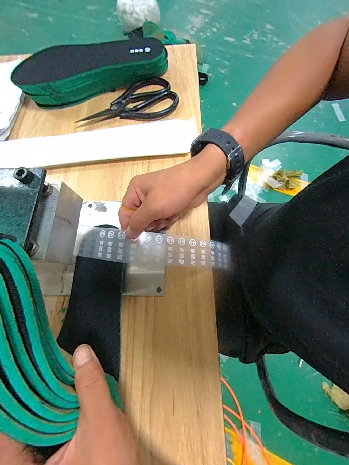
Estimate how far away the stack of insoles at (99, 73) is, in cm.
32.5
